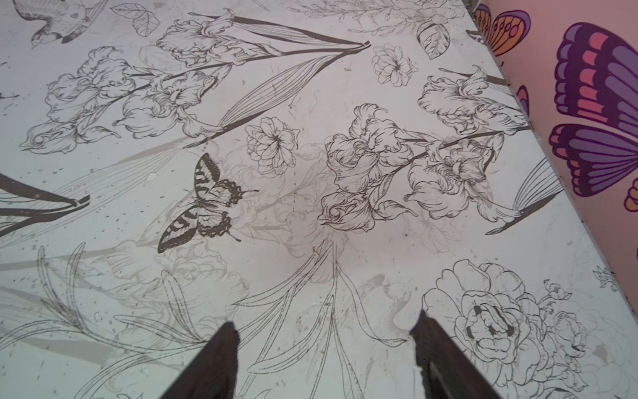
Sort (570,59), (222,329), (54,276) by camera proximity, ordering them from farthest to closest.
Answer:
(570,59) > (54,276) > (222,329)

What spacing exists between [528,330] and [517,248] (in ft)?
0.211

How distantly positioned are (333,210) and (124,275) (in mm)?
177

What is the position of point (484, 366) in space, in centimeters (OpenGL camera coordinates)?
(13.1, -12.2, -23.0)

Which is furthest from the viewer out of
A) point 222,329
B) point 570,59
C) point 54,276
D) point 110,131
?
point 570,59

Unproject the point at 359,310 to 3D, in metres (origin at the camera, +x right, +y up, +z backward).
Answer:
(0.033, -0.084, -0.239)

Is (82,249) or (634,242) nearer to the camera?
(82,249)

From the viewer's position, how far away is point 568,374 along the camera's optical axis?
231mm

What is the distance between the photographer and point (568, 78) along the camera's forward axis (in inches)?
12.34

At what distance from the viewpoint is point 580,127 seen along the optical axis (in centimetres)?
31.1

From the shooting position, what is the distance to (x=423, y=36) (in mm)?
355

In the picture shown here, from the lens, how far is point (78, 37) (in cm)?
31.6

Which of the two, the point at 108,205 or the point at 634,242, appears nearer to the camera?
the point at 108,205

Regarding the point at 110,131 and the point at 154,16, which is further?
the point at 154,16

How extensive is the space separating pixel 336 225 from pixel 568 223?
0.757ft

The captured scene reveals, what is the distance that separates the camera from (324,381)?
22.1cm

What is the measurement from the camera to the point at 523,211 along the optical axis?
277 mm

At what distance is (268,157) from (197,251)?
10.1 centimetres

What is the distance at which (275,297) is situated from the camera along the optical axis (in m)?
0.238

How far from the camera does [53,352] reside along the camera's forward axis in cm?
21.7

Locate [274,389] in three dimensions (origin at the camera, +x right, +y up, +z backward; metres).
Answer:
(-0.032, -0.127, -0.218)

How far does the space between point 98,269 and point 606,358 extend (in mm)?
418

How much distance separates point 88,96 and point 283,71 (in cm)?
20.0
